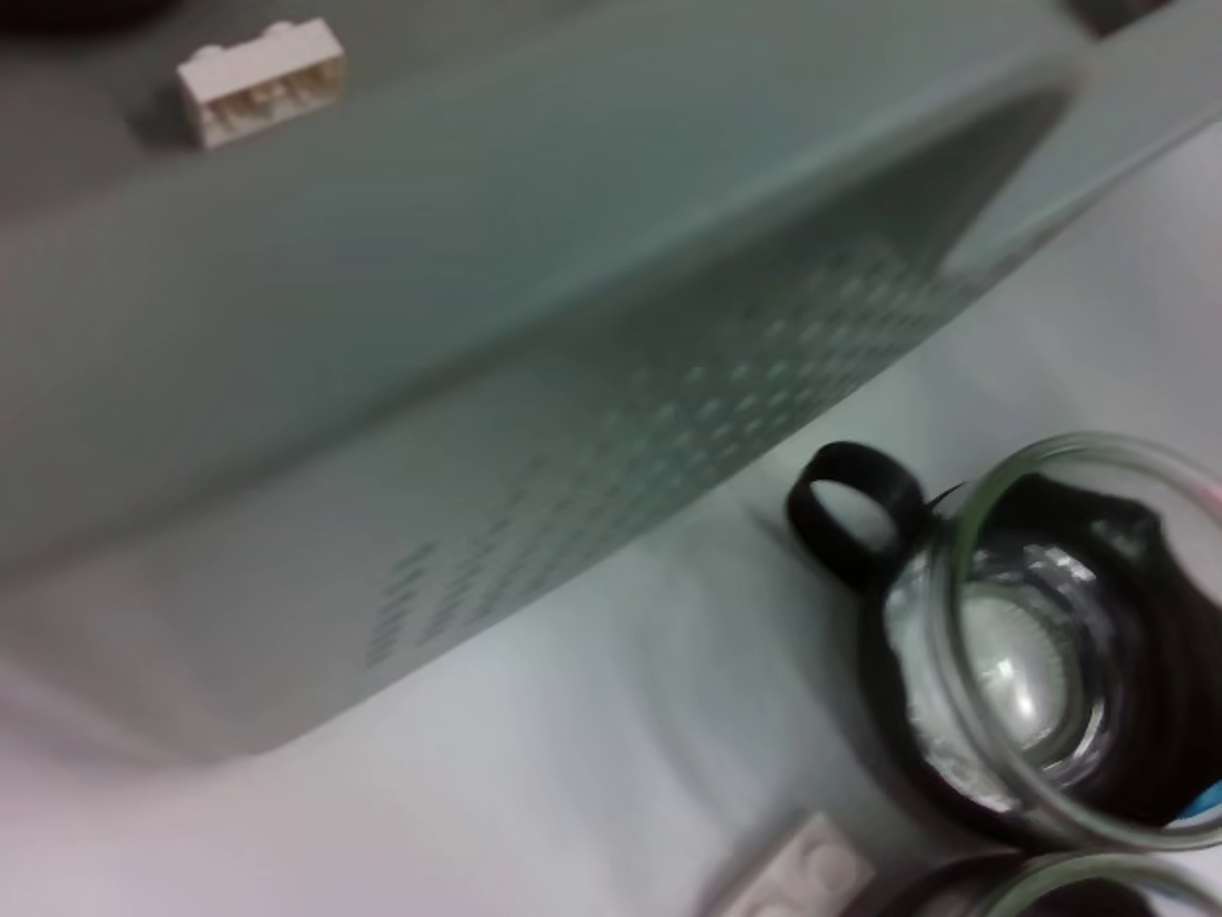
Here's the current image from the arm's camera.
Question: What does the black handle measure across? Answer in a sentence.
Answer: From the image, the width of the black handle is estimated at 2.5 cm.

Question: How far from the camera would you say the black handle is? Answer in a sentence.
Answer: The black handle is at a depth of 21.9 cm.

